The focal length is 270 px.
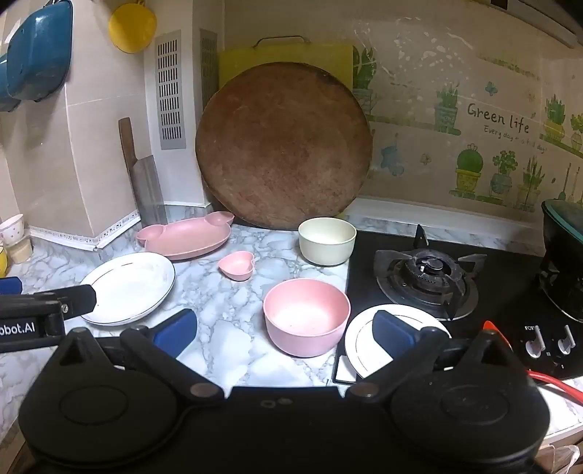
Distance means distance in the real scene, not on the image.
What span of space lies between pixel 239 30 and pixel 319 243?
0.577 meters

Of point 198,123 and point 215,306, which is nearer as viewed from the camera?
point 215,306

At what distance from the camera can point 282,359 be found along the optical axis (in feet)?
1.085

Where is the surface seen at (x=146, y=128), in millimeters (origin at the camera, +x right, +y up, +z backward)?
(-343, 294, -560)

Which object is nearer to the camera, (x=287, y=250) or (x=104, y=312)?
(x=104, y=312)

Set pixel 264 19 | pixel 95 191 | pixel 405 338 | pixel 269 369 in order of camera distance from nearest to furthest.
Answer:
pixel 405 338, pixel 269 369, pixel 95 191, pixel 264 19

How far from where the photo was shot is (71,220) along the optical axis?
0.464 m

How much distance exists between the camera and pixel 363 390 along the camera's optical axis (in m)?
0.056

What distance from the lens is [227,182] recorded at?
1.927ft

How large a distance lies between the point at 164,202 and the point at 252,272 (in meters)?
0.353

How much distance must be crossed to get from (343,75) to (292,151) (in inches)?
8.56

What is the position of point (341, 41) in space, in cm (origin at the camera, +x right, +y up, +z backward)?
(12.9, 48.2, -49.0)

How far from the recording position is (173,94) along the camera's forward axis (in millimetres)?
515

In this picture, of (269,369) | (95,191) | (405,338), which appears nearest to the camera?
(405,338)

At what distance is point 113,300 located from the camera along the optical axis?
16.25 inches

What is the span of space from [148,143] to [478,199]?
86.7 centimetres

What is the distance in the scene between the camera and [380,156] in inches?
24.13

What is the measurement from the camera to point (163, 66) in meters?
0.482

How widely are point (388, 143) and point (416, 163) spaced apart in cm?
8.6

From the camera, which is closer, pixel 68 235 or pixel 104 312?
pixel 104 312

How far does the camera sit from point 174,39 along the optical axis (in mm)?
441

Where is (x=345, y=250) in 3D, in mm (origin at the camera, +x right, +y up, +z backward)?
(109, -5, -488)

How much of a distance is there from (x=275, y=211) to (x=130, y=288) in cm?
35.2
